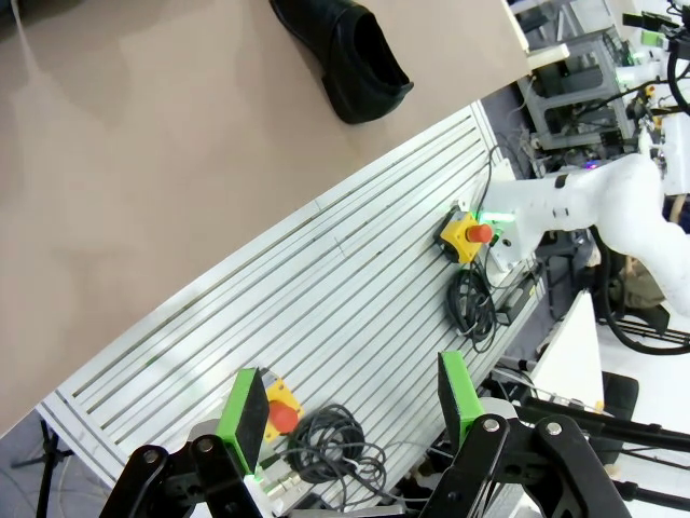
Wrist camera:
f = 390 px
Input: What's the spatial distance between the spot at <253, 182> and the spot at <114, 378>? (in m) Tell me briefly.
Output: Roughly 0.326 metres.
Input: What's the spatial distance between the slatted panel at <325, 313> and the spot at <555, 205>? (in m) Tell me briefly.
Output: Roughly 0.488 metres.
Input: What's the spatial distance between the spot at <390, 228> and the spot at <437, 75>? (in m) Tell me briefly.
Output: Roughly 0.285 metres.
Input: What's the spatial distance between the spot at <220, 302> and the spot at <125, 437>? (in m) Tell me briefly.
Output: Roughly 0.247 metres.
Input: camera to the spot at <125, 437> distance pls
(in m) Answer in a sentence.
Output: The spot at <125, 437> sits about 0.457 metres away.
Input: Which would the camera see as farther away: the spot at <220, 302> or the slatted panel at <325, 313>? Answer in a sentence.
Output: The slatted panel at <325, 313> is further.
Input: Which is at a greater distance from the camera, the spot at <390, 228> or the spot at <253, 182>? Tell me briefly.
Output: Probably the spot at <390, 228>.
